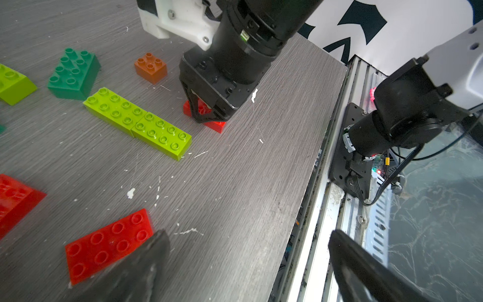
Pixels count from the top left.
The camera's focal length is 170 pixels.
The width of the lime studded brick located at (106, 105) is 1.3 inches.
